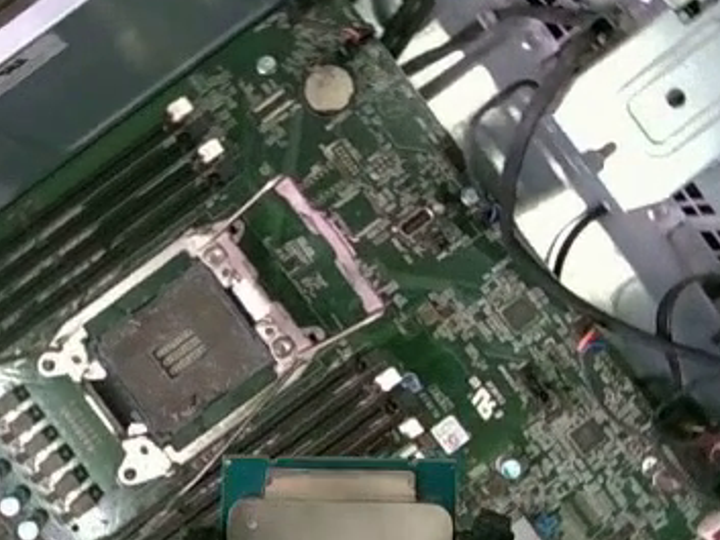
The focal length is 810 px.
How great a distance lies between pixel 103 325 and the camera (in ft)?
1.07

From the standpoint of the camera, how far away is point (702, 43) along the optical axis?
0.27 meters

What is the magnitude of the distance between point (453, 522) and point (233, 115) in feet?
0.72

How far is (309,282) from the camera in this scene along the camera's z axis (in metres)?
0.34

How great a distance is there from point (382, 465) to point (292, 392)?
0.17 m

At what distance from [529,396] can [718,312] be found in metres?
0.10

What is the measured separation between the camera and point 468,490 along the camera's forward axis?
0.35 m

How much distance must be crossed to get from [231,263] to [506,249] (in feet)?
0.36

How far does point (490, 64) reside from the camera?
0.36 metres

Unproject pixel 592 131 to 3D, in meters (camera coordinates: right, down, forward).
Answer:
(0.074, -0.045, 0.264)

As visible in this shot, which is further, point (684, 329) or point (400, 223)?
point (684, 329)

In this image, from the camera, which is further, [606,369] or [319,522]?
[606,369]

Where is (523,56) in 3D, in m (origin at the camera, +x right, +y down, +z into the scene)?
(0.071, -0.094, 0.359)

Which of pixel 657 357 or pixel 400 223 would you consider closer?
pixel 400 223

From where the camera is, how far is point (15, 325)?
0.32m

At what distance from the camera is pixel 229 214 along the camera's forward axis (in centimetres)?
33.4

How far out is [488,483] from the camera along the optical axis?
34.5cm
